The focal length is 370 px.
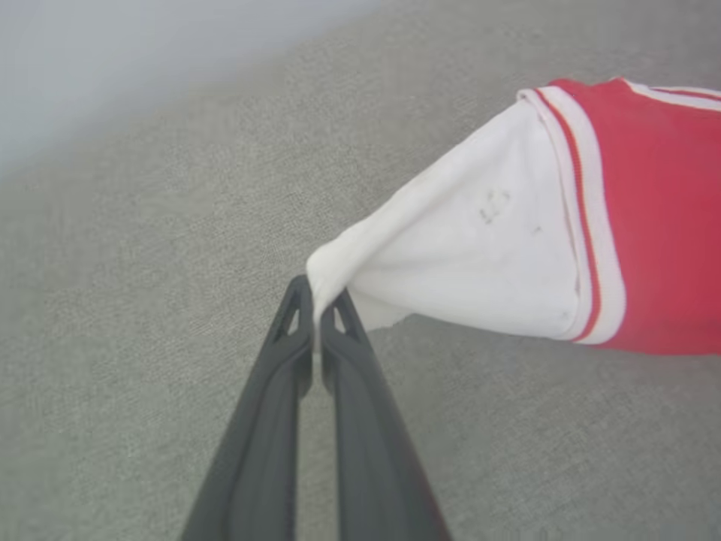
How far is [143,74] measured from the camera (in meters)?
0.381

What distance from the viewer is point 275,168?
0.251m

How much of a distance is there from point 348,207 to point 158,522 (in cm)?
20.1

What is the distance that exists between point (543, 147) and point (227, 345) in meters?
0.183

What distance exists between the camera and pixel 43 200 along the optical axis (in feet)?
0.851

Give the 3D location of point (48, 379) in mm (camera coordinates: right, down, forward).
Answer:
(-189, 67, 204)

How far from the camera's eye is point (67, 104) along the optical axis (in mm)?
366

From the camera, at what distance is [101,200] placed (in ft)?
0.831

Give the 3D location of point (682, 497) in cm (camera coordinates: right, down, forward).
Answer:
(15.5, 11.0, 18.2)

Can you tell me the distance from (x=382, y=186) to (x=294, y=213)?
0.195ft

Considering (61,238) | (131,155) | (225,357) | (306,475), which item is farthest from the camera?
(131,155)

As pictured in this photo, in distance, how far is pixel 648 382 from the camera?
0.195 m

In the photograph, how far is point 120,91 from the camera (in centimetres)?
38.4

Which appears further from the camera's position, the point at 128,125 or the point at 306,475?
the point at 128,125

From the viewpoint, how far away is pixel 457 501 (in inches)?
7.05

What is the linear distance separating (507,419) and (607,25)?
308 millimetres

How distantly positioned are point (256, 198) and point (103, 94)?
297mm

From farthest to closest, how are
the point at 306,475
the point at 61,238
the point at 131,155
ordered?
1. the point at 131,155
2. the point at 61,238
3. the point at 306,475

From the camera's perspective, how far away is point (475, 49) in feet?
0.931

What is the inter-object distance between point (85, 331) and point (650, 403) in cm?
31.9

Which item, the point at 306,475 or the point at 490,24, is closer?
the point at 306,475

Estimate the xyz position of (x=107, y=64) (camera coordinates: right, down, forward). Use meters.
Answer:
(-0.268, -0.219, 0.354)

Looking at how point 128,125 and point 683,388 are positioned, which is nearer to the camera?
point 683,388
